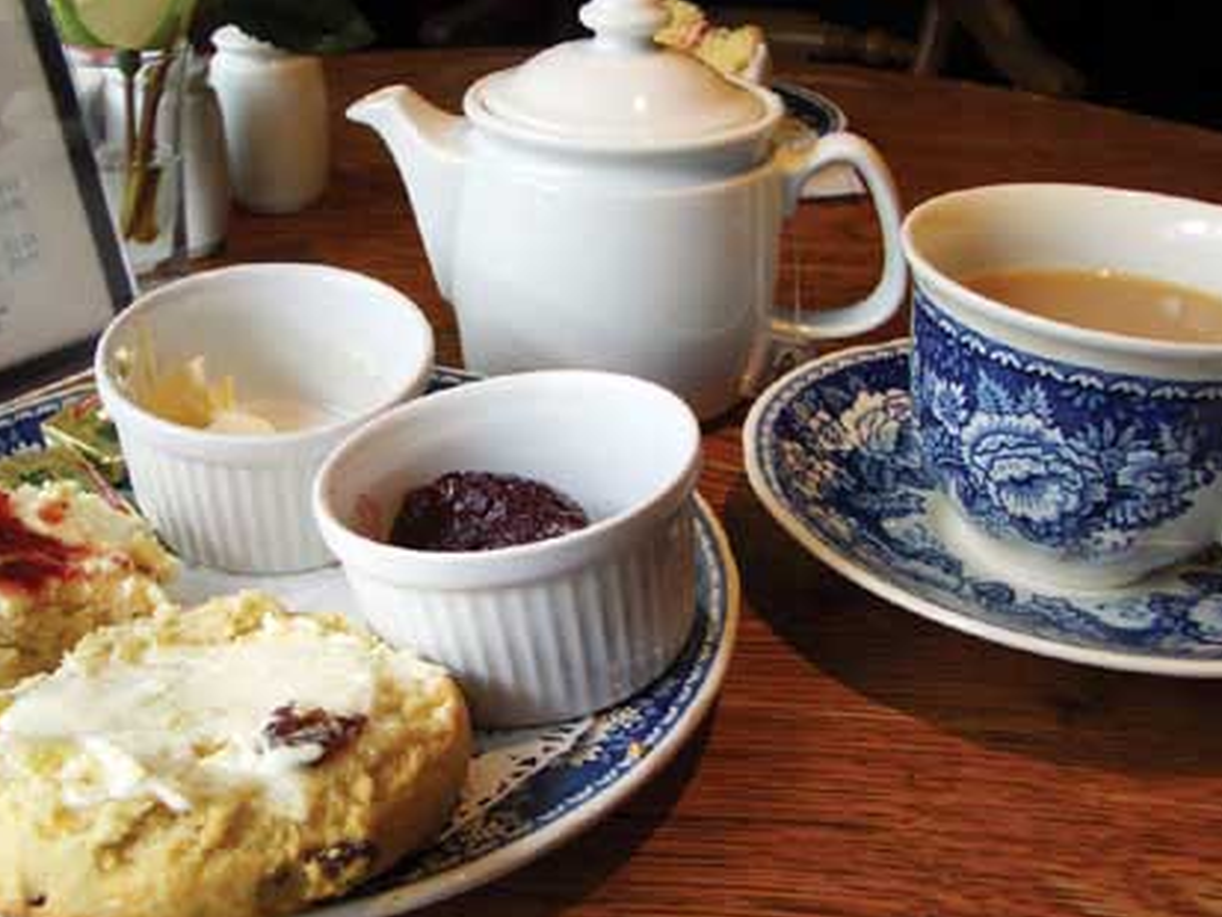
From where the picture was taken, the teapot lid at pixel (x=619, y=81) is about 55cm away.
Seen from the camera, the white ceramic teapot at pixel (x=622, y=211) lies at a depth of 54cm.
